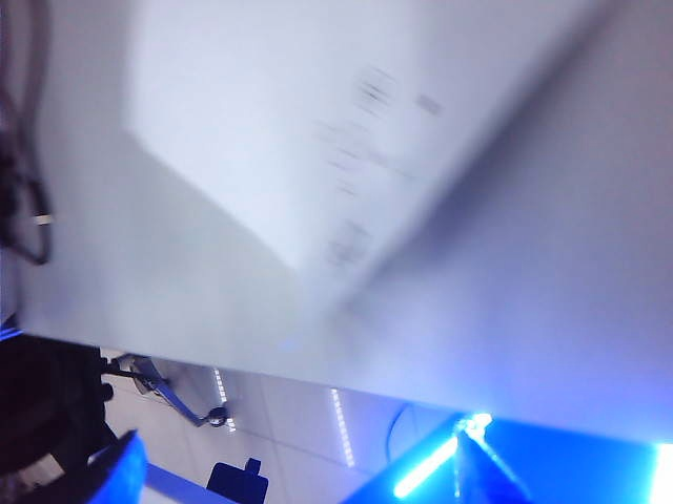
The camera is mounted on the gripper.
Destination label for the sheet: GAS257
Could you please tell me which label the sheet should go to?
The sheet should go to GAS257.
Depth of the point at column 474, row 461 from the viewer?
9.5 centimeters.
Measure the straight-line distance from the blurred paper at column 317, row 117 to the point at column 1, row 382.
149.4 centimeters.
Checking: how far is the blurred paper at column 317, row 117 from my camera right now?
17.8 centimeters.
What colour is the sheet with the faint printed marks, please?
The sheet is white.
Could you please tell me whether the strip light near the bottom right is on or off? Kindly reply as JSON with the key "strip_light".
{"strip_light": "on"}
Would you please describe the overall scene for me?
The view is tilted and blurry, with a sheet of paper bearing some faint dark marks lying on a pale surface that fills most of the picture. Dark cables run along the left edge. Beyond the surface, at the bottom, there are a jointed arm, some dark objects and part of the room.
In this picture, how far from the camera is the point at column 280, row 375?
23.3 centimeters.
